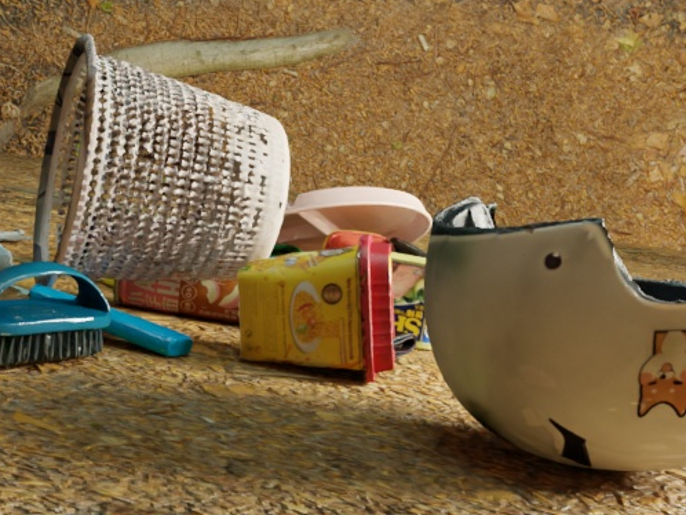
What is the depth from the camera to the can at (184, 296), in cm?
120.1
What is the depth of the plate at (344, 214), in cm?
136.3
